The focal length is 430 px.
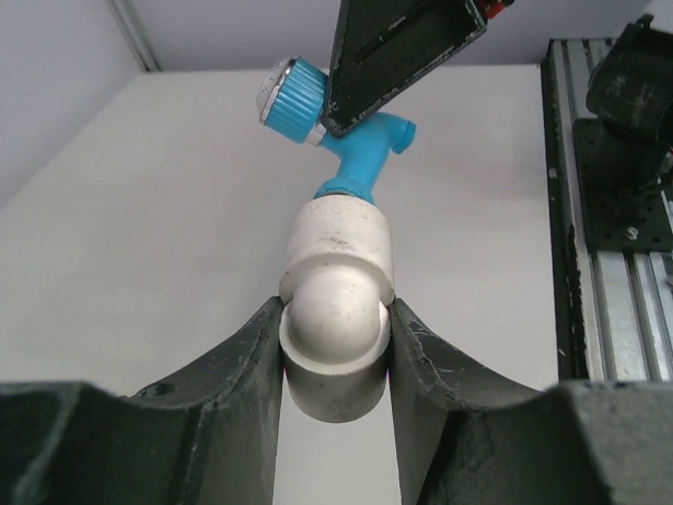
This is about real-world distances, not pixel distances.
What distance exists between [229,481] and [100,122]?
2.544 ft

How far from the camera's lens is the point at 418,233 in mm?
441

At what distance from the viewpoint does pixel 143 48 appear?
79.7 cm

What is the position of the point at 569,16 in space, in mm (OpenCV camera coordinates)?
(337, -340, 608)

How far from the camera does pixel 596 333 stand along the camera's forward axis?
1.125ft

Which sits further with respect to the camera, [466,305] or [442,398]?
[466,305]

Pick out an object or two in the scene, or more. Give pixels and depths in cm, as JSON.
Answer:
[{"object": "white pipe fitting", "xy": [337, 251], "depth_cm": 12.1}]

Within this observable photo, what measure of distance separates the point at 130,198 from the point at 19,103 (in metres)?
0.240

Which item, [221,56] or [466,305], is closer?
[466,305]

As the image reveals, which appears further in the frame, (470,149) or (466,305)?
(470,149)

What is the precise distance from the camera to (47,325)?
1.446ft

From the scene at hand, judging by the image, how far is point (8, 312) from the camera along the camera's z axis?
46.1cm

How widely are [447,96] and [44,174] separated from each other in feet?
1.946

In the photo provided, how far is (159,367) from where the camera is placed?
1.272 feet

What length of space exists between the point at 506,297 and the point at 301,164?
0.981ft

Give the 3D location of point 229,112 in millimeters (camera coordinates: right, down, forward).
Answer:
(-164, -214, 655)

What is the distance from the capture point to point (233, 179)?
0.548 metres

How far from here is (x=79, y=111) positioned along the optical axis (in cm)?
70.3
